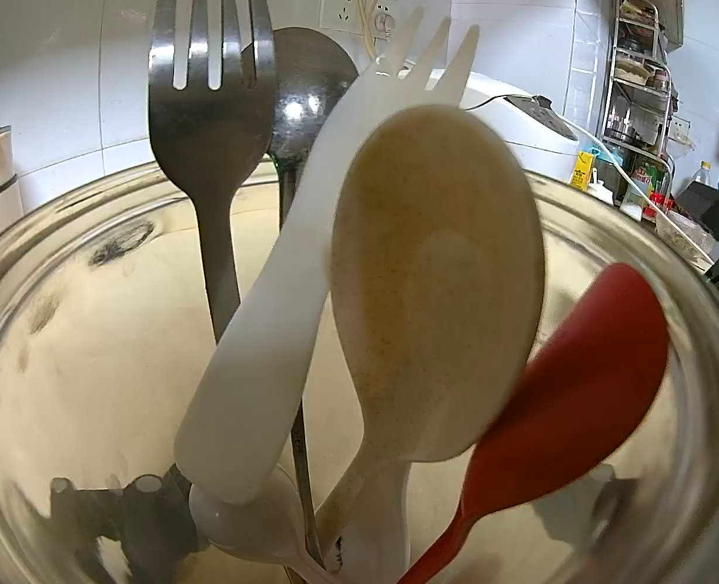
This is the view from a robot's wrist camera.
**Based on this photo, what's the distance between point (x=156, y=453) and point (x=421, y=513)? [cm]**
14.3 centimeters.

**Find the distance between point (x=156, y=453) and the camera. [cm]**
16.1 centimeters.

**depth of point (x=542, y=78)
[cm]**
52.0 centimeters.

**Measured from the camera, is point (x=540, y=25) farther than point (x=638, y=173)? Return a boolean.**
False

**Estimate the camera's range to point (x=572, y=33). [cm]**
43.8 centimeters.

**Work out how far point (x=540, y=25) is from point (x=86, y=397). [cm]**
82.0 centimeters.

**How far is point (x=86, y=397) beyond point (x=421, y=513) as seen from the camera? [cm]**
3.8 centimeters.

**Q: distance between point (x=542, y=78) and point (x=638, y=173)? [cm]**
38.0 centimeters.

